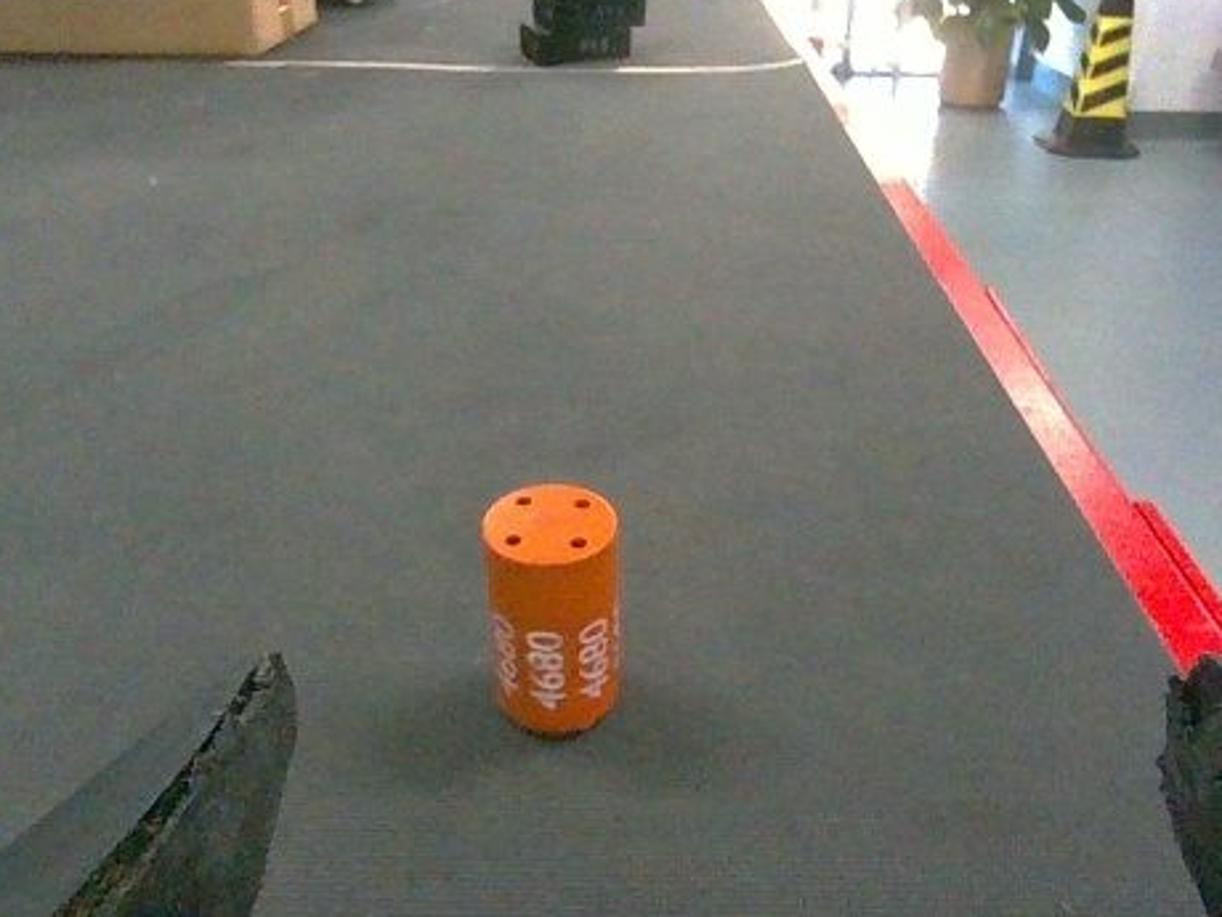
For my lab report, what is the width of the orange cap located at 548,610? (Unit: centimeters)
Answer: 4.3
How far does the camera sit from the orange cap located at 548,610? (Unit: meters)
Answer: 0.340
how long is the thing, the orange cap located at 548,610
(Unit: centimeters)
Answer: 8.7
